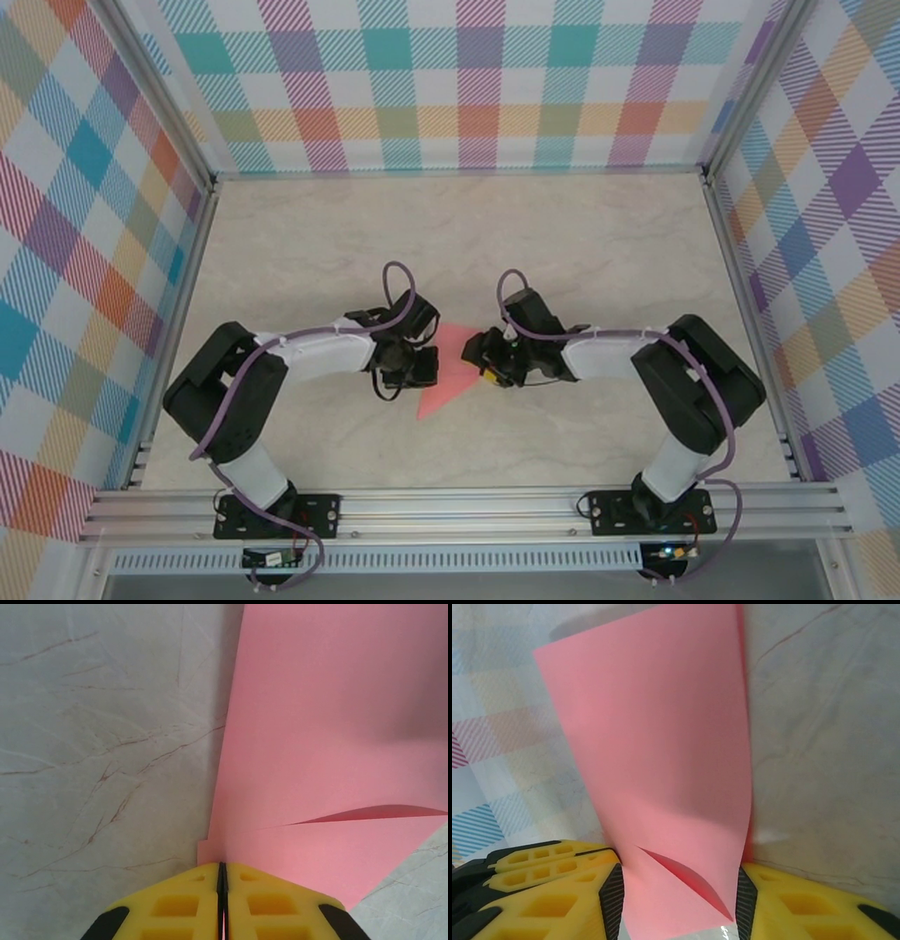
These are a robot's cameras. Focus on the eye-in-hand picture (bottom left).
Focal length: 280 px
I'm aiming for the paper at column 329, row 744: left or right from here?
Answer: right
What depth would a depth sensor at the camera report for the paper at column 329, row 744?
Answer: 9.1 cm
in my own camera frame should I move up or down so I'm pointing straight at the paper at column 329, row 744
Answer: up
